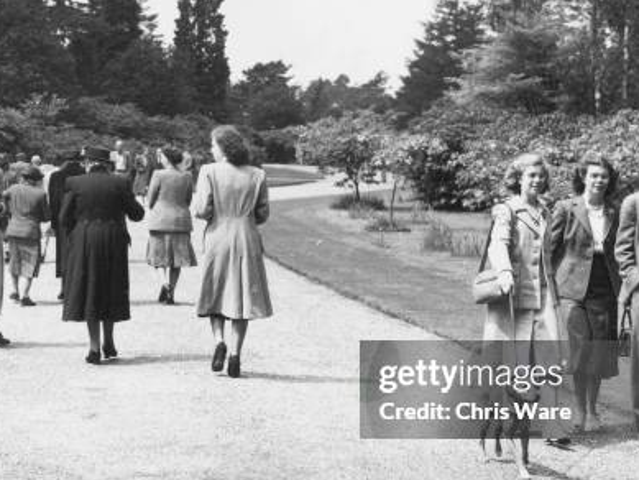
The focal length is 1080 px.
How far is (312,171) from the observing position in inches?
2432

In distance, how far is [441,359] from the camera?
9.12 metres

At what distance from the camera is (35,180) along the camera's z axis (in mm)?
12647

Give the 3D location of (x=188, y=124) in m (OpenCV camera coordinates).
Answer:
(-7.04, -6.20, 57.92)

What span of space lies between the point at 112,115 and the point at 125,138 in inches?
51.6

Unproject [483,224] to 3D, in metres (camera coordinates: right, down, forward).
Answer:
(4.16, -0.39, 27.73)

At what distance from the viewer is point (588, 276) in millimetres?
7108

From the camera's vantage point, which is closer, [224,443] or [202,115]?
[224,443]

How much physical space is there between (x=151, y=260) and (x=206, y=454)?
6390mm

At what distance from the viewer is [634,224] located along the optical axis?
6825 mm

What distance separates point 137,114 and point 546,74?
818 inches

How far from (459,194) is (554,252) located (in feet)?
76.0

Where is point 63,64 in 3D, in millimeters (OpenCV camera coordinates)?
(-11555, -7892, 48612)

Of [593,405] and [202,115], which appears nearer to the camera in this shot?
[593,405]

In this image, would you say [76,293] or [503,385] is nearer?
[503,385]

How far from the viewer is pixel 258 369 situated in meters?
8.85

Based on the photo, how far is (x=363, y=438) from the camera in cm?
676

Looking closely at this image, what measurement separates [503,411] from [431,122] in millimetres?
26097

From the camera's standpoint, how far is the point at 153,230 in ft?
40.4

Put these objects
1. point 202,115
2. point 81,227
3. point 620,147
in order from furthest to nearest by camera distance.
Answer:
point 202,115, point 620,147, point 81,227

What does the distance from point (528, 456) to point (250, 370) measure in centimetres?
307

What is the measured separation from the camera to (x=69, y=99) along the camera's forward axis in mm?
48275

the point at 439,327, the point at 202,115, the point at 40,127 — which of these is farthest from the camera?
the point at 202,115
